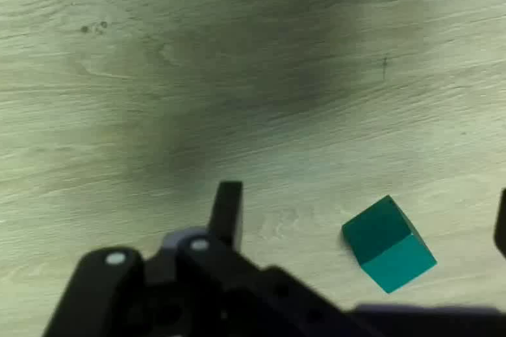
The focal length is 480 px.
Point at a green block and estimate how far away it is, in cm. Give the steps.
Pixel: (393, 255)
Edges: (364, 211), (410, 280)
Apparent size = √((410 − 364)² + (280 − 211)²) = 83 px
Physical size ≈ 6.9 cm
Depth = focal length × physical size / apparent size = 480 × 6.9 / 83 = 39.9 cm
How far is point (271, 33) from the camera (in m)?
0.314
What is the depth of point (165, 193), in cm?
36.8
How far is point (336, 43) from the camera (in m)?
0.326
